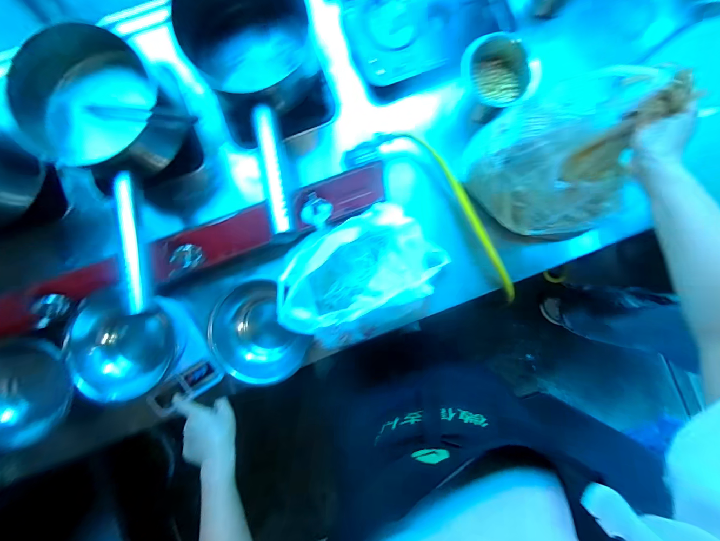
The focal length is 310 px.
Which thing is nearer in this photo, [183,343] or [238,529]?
[238,529]

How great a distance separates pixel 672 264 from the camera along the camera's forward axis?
0.346m

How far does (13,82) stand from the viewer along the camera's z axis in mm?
379

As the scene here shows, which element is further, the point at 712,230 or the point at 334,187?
the point at 334,187

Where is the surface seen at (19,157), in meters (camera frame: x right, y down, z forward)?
(-0.502, -0.166, 0.459)

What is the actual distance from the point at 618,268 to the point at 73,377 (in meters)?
1.512

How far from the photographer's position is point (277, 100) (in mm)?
458

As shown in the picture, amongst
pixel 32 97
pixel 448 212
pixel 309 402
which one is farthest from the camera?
pixel 309 402

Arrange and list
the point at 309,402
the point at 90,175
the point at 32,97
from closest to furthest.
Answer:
the point at 32,97 < the point at 90,175 < the point at 309,402

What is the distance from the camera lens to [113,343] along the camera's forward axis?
55.5cm

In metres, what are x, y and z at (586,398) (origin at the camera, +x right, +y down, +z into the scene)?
(0.985, 0.558, 1.356)

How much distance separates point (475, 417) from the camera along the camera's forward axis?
436 mm

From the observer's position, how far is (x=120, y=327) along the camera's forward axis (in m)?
0.561

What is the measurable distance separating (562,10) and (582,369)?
132.7 centimetres

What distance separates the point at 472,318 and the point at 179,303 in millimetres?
1208

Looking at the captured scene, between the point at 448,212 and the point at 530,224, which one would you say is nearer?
the point at 530,224

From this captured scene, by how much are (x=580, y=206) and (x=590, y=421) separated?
2.598 feet

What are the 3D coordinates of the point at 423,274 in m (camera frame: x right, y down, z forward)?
(0.116, 0.007, 0.569)

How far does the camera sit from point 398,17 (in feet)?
2.028

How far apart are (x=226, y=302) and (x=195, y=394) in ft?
0.595

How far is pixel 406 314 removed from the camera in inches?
23.80

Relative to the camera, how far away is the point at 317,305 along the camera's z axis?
22.00 inches

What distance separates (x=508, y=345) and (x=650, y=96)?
4.089ft
